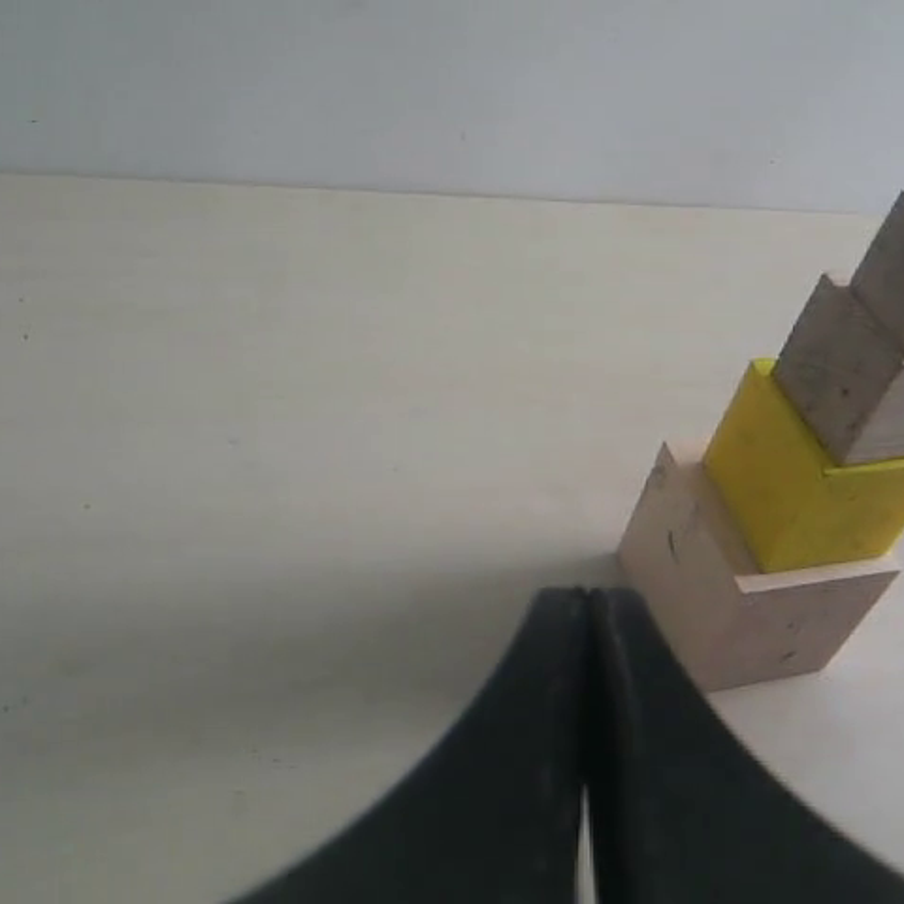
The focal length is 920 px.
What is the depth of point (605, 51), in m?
0.613
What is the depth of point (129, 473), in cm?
42.2
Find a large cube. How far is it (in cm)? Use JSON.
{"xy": [805, 509], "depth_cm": 33.7}
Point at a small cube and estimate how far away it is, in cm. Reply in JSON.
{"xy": [876, 405], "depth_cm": 30.8}
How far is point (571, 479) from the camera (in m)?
0.485
